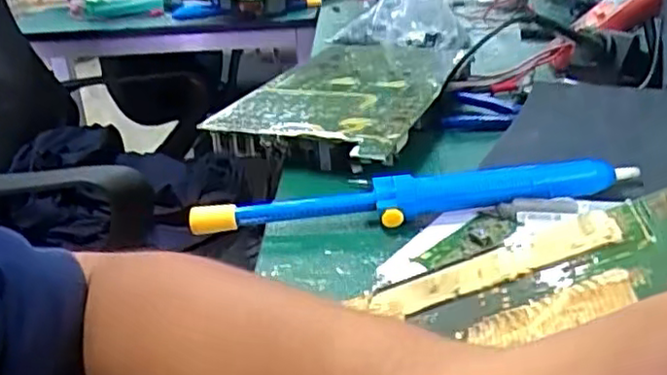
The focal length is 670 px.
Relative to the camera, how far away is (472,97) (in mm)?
775

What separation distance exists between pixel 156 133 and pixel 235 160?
0.993 meters

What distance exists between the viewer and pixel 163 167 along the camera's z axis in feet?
4.107

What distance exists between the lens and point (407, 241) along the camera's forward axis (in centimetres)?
48.2

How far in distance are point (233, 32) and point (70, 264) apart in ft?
3.803

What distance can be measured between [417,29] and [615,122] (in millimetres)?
515

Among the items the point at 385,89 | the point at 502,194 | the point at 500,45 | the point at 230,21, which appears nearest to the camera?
the point at 502,194

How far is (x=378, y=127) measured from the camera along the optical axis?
60.1 cm

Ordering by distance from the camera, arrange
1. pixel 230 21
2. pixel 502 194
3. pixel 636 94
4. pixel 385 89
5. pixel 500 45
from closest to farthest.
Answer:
pixel 502 194 < pixel 636 94 < pixel 385 89 < pixel 500 45 < pixel 230 21

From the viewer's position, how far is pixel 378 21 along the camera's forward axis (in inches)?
44.84

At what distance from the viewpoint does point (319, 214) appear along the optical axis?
50.1 cm

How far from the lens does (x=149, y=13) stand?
1.555m

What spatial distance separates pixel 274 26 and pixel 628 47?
2.726 ft

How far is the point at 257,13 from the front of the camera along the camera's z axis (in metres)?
1.436

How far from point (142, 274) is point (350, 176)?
0.985 ft

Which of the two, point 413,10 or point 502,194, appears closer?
point 502,194

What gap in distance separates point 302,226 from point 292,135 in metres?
0.140

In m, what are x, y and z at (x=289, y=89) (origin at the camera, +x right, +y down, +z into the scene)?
(-0.050, -0.110, 0.750)

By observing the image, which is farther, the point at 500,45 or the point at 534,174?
the point at 500,45

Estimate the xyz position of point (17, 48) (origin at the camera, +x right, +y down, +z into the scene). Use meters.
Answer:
(-0.697, -0.307, 1.472)

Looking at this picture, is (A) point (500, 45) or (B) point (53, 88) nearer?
(A) point (500, 45)

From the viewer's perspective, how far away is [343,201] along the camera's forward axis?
498 mm

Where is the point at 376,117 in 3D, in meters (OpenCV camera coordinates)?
(0.041, -0.067, 0.634)
